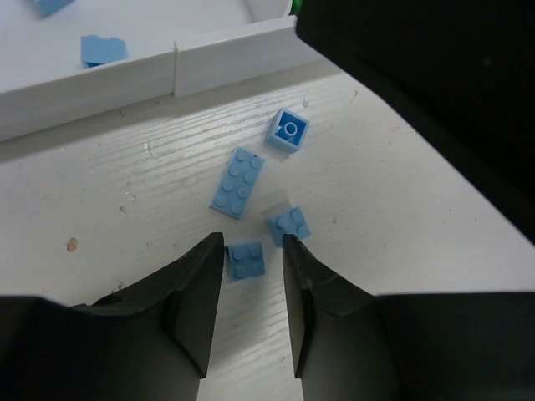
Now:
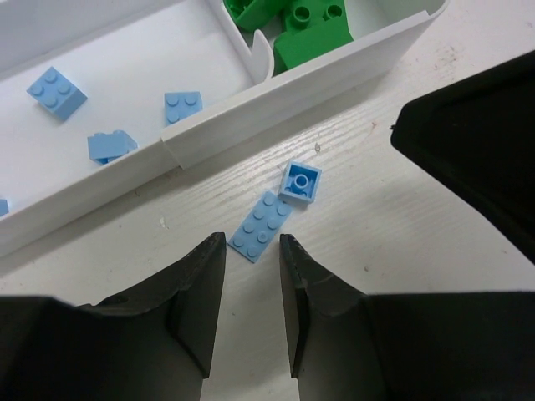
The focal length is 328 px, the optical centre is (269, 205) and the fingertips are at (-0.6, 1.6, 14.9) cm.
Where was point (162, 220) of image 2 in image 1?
[146, 146]
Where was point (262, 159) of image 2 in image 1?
[254, 103]
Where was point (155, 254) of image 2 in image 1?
[134, 179]
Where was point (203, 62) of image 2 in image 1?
out of view
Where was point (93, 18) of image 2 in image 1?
out of view
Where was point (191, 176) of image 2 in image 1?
[181, 107]
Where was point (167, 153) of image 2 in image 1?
[171, 71]
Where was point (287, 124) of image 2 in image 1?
[281, 75]
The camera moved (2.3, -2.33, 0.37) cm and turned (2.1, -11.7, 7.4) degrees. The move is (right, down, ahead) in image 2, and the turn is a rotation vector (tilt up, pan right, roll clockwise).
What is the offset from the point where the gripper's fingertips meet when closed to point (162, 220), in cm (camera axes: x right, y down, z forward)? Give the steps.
Same point in image 1: (146, 146)
Lens distortion: small
With the camera's turn undone = (146, 146) rotated by (-2.1, 11.7, -7.4) degrees = (213, 172)
Shift in x = 213 − 162 = 51 px
Pixels from centre = 213 − 269 = -56 px
Depth = (focal length × move right − pixels from centre × move ahead) / shift = (328 × 2.3 − (-56) × 0.37) / 51 = (754.4 − (-20.72)) / 51 = 775.12 / 51 = 15.2 cm
Right of the camera = (x − centre x) × depth / focal length = (162 − 269) × 15.2 / 328 = -5.0 cm
Down from the camera = (y − centre y) × depth / focal length = (220 − 205) × 15.2 / 328 = 0.7 cm
Offset = (right, down, depth) − fingertips = (-5.0, 0.7, 15.2) − (-0.6, 1.6, 14.9) = (-4.4, -0.9, 0.3) cm
Would closing now pinch that exact spot? maybe
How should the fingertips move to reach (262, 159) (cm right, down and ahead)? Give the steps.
Same point in image 1: (254, 103)
Lens distortion: small
With the camera's turn undone = (254, 103) rotated by (-2.1, 11.7, -7.4) degrees = (309, 114)
Shift in x = 309 − 262 = 47 px
Pixels from centre = 309 − 269 = 40 px
Depth = (focal length × move right − pixels from centre × move ahead) / shift = (328 × 2.3 − 40 × 0.37) / 47 = (754.4 − 14.8) / 47 = 739.6 / 47 = 15.7 cm
Right of the camera = (x − centre x) × depth / focal length = (262 − 269) × 15.7 / 328 = -0.3 cm
Down from the camera = (y − centre y) × depth / focal length = (159 − 205) × 15.7 / 328 = -2.2 cm
Offset = (right, down, depth) − fingertips = (-0.3, -2.2, 15.7) − (-0.6, 1.6, 14.9) = (0.3, -3.8, 0.8) cm
Would closing now pinch that exact spot? no
